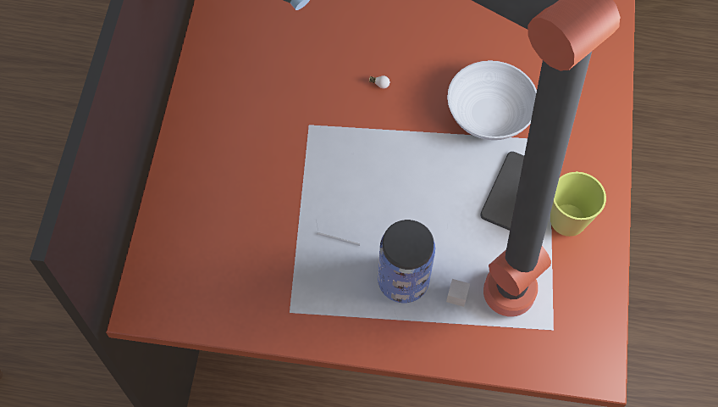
What's the distance between the bowl at [492, 100] and the block at [458, 292]?
(A) 0.20 m
(B) 0.77 m
(C) 0.40 m
(D) 0.10 m

C

How much is the distance from the jar at [405, 261] to the cup at [577, 203]?
(A) 0.55 m
(B) 0.79 m
(C) 0.38 m

C

i need the depth for the block at [458, 292]
(A) 1.64 m
(B) 0.84 m
(C) 0.43 m

A

